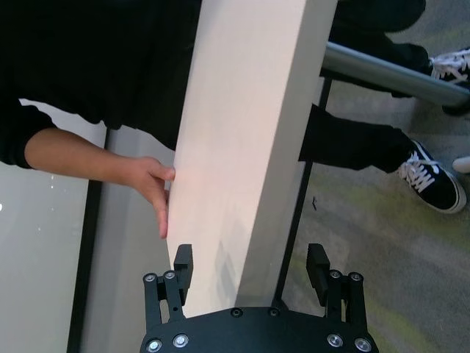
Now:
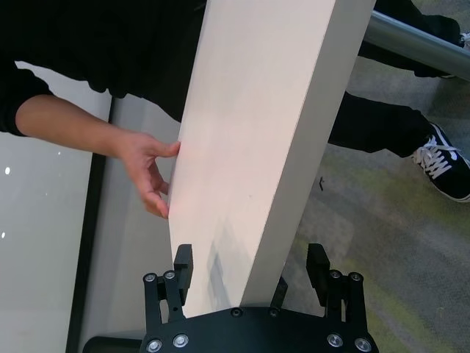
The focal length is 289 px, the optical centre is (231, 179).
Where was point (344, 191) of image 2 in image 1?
[337, 209]
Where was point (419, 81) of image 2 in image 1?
[397, 102]
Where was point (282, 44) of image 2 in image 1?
[258, 83]
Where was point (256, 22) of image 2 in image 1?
[238, 63]
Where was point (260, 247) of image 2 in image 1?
[249, 251]
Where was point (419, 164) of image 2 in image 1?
[405, 179]
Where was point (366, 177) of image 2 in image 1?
[357, 194]
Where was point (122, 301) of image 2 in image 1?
[120, 335]
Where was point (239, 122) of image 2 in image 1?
[228, 147]
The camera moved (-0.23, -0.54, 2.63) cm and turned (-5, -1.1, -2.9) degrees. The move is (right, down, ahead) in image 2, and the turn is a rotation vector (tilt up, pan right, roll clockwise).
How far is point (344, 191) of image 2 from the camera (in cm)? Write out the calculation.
Match in image 1: (337, 209)
Lens distortion: small
Corrected for the turn = (337, 209) rotated by (5, 1.1, 2.9) degrees = (342, 189)
Shift in x = 342 - 344 = -2 px, too small to triangulate
Depth: about 123.9 cm
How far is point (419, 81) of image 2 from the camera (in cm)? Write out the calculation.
Match in image 1: (397, 102)
Lens distortion: small
Corrected for the turn = (397, 102) rotated by (5, 1.1, 2.9) degrees = (414, 82)
Shift in x = 414 - 419 = -5 px, too small to triangulate
Depth: about 97.3 cm
